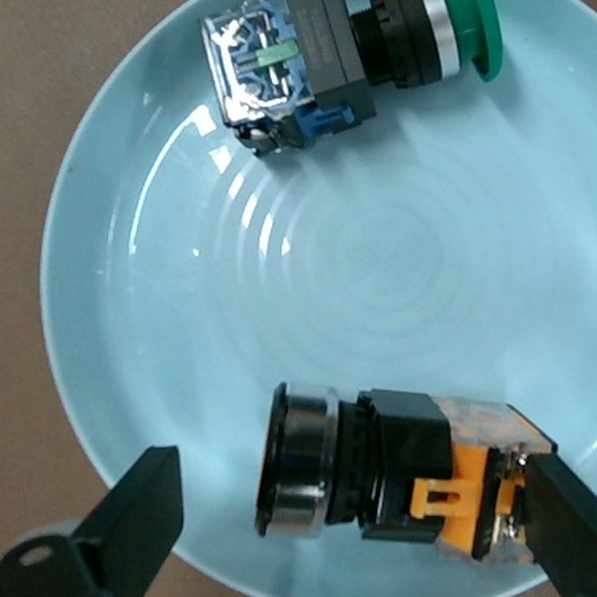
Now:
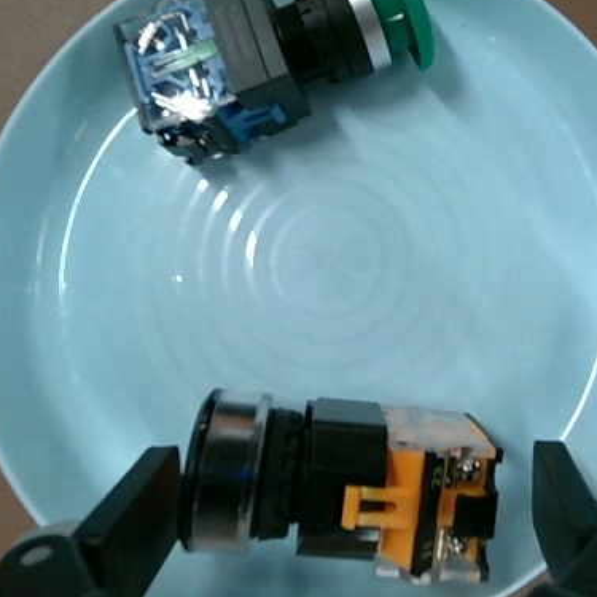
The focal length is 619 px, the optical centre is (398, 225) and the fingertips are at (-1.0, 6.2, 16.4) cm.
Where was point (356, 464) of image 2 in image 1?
[424, 458]
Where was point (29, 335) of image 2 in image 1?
[100, 310]
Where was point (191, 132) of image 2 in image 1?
[265, 127]
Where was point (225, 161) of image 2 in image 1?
[289, 155]
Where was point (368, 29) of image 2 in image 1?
[442, 40]
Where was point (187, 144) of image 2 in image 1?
[260, 138]
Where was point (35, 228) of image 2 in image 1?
[109, 208]
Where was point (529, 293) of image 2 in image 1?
[573, 300]
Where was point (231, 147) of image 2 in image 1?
[298, 142]
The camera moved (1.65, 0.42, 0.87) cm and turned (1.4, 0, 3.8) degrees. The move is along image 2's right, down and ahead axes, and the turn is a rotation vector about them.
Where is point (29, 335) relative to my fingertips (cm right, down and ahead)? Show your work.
In image 1: (100, 310)
Lens distortion: small
Corrected for the turn = (100, 310) rotated by (-1.4, 0, -3.8) degrees = (106, 345)
Disparity in x = 106 - 29 = 77 px
Pixels from centre = 106 - 398 = -292 px
Depth = (focal length * move right - pixels from centre * move ahead) / disparity = (619 * 1.65 - (-292) * 0.87) / 77 = (1021.35 - (-254.04)) / 77 = 1275.39 / 77 = 16.6 cm
Right of the camera = (x - centre x) * depth / focal length = (29 - 398) * 16.6 / 619 = -9.9 cm
Down from the camera = (y - centre y) * depth / focal length = (335 - 225) * 16.6 / 619 = 2.9 cm
From the fingertips = (right, down, depth) - fingertips = (-9.9, 2.9, 16.6) - (-1.0, 6.2, 16.4) = (-8.9, -3.3, 0.2) cm
Between the fingers? no
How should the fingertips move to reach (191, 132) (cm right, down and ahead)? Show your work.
In image 1: (265, 127)
Lens distortion: small
Corrected for the turn = (265, 127) rotated by (-1.4, 0, -3.8) degrees = (260, 151)
Disparity in x = 260 - 191 = 69 px
Pixels from centre = 260 - 398 = -138 px
Depth = (focal length * move right - pixels from centre * move ahead) / disparity = (619 * 1.65 - (-138) * 0.87) / 69 = (1021.35 - (-120.06)) / 69 = 1141.41 / 69 = 16.5 cm
Right of the camera = (x - centre x) * depth / focal length = (191 - 398) * 16.5 / 619 = -5.5 cm
Down from the camera = (y - centre y) * depth / focal length = (132 - 225) * 16.5 / 619 = -2.5 cm
From the fingertips = (right, down, depth) - fingertips = (-5.5, -2.5, 16.5) - (-1.0, 6.2, 16.4) = (-4.5, -8.7, 0.1) cm
Between the fingers? no
